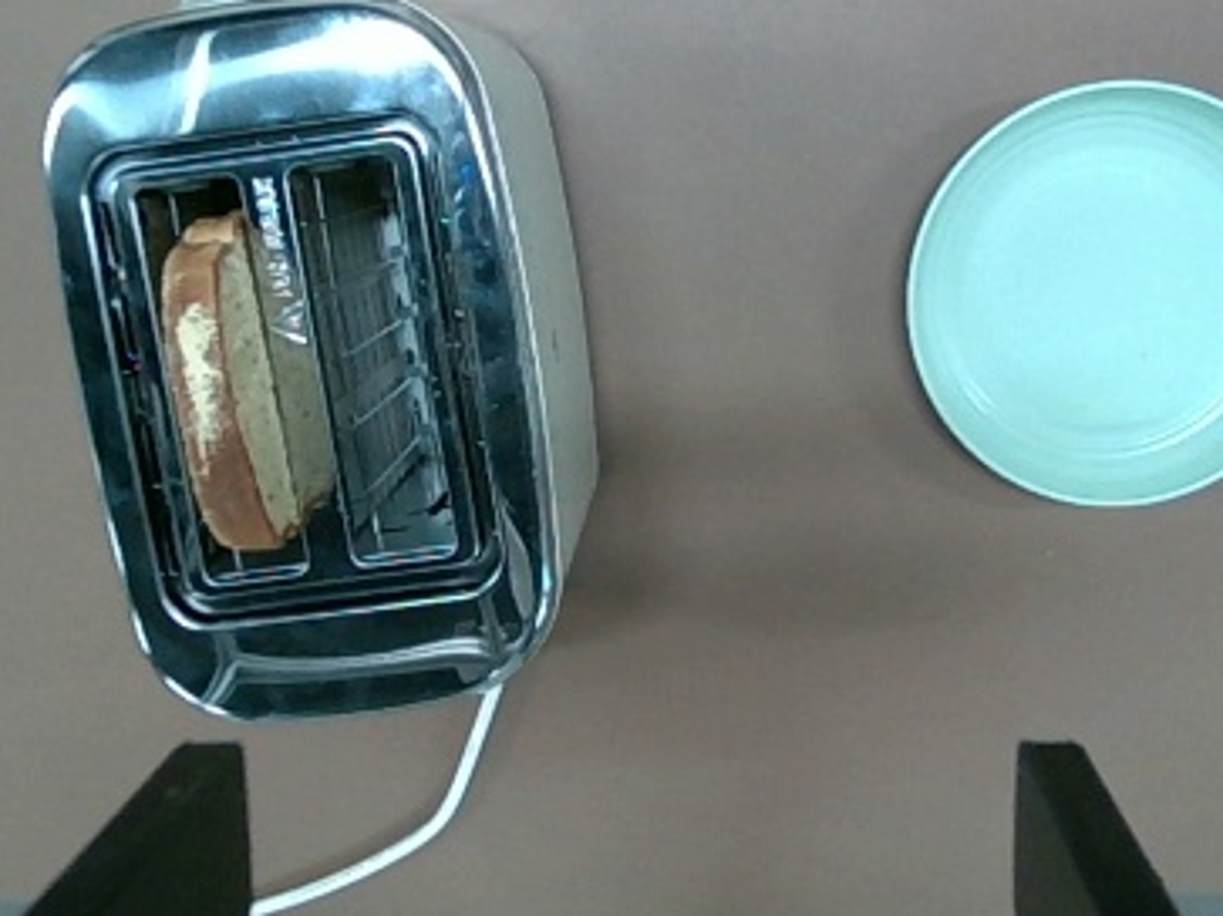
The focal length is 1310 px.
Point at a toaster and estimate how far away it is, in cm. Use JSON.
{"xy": [375, 136], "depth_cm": 42.8}
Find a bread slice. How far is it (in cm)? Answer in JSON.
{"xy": [254, 432], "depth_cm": 40.5}
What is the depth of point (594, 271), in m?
0.618
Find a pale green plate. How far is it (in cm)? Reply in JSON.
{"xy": [1123, 264], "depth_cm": 61.2}
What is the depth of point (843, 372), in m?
0.625
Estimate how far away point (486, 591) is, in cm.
44.9
